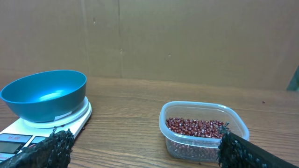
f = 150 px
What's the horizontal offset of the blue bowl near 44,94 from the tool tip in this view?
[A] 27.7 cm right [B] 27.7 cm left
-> [B]
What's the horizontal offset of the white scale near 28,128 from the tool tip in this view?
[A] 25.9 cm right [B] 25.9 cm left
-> [B]
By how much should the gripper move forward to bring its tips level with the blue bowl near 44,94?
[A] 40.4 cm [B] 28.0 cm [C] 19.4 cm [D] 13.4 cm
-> [B]
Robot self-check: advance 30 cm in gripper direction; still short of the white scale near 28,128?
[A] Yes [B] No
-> [B]
